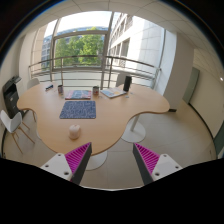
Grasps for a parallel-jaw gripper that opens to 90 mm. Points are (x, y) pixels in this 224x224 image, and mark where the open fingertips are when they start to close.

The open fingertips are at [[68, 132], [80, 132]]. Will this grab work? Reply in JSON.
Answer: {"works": true}

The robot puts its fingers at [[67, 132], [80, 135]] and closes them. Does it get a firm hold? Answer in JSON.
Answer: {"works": true}

